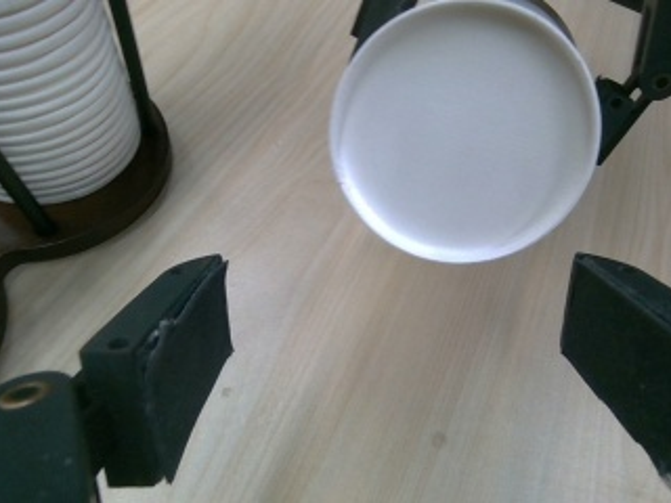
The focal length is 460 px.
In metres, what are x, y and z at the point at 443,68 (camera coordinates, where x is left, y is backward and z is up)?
(-0.022, -0.093, 0.038)

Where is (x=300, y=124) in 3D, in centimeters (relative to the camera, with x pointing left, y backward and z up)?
(1.9, -25.2, 7.0)

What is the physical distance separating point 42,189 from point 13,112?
3.9 centimetres

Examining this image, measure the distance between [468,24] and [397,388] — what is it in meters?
0.140

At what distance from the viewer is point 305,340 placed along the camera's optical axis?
0.190 metres

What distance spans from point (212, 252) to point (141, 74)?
8.0cm

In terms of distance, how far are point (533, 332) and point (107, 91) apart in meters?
0.207

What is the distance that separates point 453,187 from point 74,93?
14.1 centimetres

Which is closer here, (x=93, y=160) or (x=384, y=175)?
(x=384, y=175)

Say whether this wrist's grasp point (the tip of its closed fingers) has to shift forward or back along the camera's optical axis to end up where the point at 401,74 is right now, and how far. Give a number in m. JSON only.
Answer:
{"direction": "back", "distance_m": 0.018}

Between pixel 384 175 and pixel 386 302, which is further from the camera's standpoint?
pixel 386 302

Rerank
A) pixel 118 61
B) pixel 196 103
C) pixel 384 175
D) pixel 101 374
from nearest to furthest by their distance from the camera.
pixel 101 374
pixel 384 175
pixel 118 61
pixel 196 103

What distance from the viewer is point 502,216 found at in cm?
10.1

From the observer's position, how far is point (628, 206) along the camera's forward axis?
25.7 cm

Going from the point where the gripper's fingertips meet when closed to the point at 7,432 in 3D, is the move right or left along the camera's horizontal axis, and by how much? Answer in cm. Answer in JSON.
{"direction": "left", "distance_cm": 5.3}

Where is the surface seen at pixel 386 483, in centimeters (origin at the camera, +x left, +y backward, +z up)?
(-1.9, -16.7, -8.6)

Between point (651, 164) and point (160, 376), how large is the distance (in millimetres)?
319

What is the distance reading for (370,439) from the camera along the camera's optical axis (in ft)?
0.570

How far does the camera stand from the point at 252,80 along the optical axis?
264 mm

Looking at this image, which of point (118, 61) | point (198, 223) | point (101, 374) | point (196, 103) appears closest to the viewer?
point (101, 374)

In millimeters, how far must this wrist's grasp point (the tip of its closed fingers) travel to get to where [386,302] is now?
93

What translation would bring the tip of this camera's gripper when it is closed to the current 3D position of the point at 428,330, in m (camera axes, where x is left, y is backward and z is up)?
(-0.027, -0.087, -0.027)

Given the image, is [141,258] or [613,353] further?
[141,258]

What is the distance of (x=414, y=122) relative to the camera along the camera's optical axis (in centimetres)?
9.8

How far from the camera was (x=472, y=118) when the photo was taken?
95 millimetres

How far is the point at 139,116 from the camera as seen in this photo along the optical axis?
20.9cm

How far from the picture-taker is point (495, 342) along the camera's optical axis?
0.660 ft
